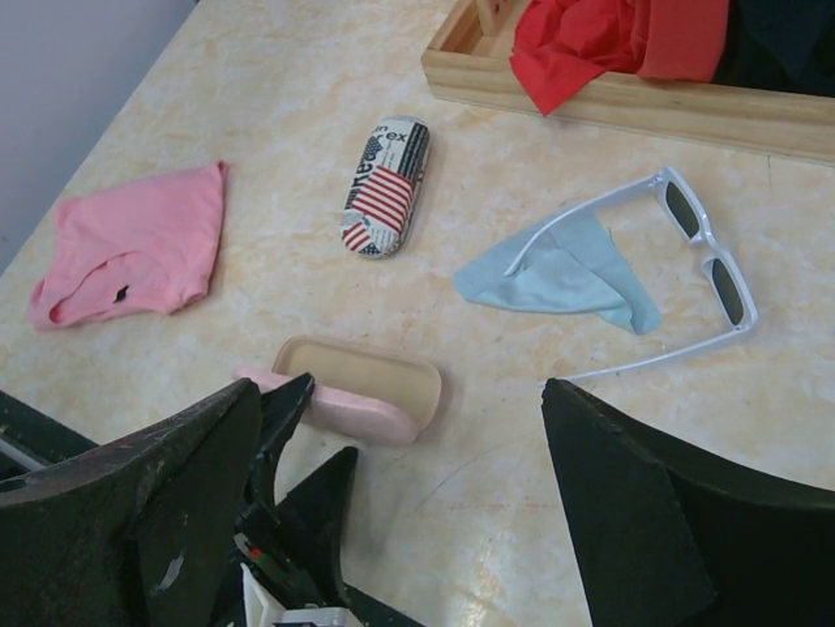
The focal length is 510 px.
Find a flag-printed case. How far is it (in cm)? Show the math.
Location: (386, 182)
Edge pixels: (353, 176), (417, 195)
Size in the image = √((417 − 353)² + (195 − 176)²) = 67 px
Physical size ≈ 6.5 cm
Distance from the camera = focal length × physical size ÷ size in the image = 510 × 6.5 ÷ 67 = 49.5 cm
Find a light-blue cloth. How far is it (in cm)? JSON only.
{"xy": [572, 271], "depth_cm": 42.5}
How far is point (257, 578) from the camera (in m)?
0.28
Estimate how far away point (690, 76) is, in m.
0.40
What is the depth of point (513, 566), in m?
0.35
